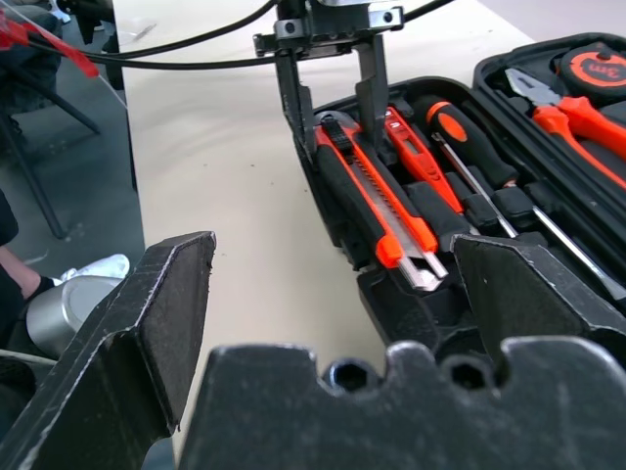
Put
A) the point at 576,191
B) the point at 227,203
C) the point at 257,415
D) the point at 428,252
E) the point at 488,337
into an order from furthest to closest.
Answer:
the point at 227,203, the point at 576,191, the point at 428,252, the point at 488,337, the point at 257,415

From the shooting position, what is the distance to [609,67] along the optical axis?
291 mm

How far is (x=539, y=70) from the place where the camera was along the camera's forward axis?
30.0cm

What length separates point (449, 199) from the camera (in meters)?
0.236

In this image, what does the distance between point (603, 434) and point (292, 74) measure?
0.215 meters

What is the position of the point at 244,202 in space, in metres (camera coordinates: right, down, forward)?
(-0.046, -0.021, 0.274)

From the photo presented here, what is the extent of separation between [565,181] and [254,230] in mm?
192

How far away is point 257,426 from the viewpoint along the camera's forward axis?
0.043m

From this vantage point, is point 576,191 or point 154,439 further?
point 576,191

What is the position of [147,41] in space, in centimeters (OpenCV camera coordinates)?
(-17.6, -20.6, 41.9)

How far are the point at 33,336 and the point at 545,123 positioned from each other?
44.3 cm

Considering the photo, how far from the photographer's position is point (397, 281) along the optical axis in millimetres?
195

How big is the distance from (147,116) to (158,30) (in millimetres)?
156

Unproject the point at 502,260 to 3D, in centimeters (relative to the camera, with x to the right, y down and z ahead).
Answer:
(3.9, 0.6, 7.9)

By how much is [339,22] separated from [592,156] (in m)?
0.184

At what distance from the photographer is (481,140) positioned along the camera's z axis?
25.6 cm

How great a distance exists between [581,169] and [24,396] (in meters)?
0.395

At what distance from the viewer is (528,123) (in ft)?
0.844

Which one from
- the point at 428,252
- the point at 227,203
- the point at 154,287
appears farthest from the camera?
the point at 227,203

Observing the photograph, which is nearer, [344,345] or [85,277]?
[344,345]

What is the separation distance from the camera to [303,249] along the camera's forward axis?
0.247m

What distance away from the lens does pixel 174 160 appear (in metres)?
0.306

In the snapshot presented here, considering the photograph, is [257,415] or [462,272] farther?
[462,272]
